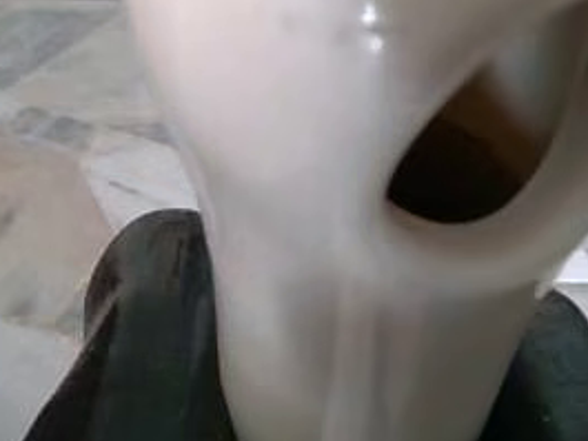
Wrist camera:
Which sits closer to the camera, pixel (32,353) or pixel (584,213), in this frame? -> pixel (584,213)
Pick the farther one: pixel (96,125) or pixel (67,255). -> pixel (96,125)
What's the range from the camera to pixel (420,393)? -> 6.2 cm
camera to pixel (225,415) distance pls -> 6.7 cm
